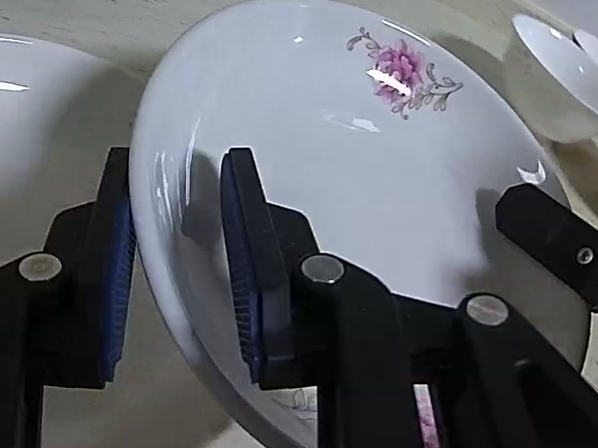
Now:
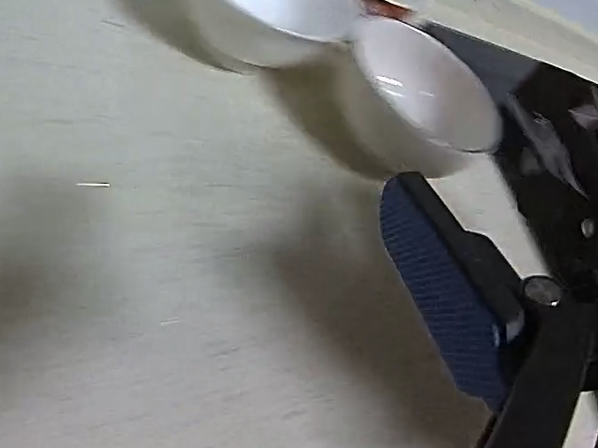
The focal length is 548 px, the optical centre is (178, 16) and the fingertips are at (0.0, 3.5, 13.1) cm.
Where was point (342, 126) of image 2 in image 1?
out of view
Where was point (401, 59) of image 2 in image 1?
out of view
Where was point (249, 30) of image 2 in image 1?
[560, 106]
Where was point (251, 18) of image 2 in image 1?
[573, 94]
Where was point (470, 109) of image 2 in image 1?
out of view
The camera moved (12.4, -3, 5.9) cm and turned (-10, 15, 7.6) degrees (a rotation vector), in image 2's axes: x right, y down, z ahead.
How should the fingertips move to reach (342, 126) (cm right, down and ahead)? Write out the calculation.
Match in image 1: out of view, so can't triangulate
Depth by eye ≈ 31.2 cm
Right of the camera ≈ 9.8 cm
Down from the camera ≈ 6.6 cm
From the fingertips = (right, down, depth) - fingertips = (9.8, 6.6, 31.2) - (0.0, 3.5, 13.1) = (9.8, 3.1, 18.1) cm
If I closed now, would that point be between the fingertips? no
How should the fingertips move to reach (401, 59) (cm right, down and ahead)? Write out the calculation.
Match in image 1: out of view, so can't triangulate
Depth by eye ≈ 32.1 cm
Right of the camera ≈ 13.9 cm
Down from the camera ≈ 2.7 cm
From the fingertips = (right, down, depth) - fingertips = (13.9, 2.7, 32.1) - (0.0, 3.5, 13.1) = (13.9, -0.8, 19.0) cm
If I closed now, would that point be between the fingertips? no
